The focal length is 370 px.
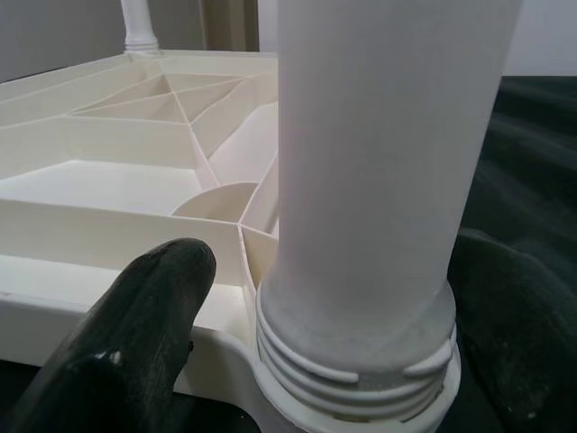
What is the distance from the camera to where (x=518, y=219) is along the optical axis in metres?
0.202

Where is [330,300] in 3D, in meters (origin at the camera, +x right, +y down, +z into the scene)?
(0.007, 0.016, 0.065)

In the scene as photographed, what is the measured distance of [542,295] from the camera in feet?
0.208

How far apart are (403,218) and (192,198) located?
119 millimetres

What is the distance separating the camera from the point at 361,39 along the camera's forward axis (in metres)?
0.050

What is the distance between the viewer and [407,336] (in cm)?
6.7

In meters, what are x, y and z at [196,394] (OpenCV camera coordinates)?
(-0.028, 0.055, 0.109)

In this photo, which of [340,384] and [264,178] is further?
[264,178]

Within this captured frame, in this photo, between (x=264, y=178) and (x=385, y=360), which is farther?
(x=264, y=178)

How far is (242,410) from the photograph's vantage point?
0.351 feet

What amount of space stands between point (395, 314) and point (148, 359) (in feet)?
0.142

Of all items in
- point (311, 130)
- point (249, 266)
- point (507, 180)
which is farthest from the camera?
point (507, 180)

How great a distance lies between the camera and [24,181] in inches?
8.89

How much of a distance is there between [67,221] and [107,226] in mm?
19

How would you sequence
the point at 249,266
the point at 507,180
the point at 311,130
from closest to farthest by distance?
the point at 311,130, the point at 249,266, the point at 507,180

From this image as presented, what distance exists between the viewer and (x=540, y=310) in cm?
6.2

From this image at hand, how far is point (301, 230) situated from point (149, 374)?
0.115 feet

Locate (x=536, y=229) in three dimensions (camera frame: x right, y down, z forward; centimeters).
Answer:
(13.1, 1.0, 19.3)

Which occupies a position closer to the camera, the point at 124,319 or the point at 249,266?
the point at 124,319

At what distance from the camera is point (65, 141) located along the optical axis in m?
0.247

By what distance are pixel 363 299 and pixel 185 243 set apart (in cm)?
4.5

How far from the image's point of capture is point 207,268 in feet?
0.299

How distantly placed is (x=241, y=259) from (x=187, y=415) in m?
0.050
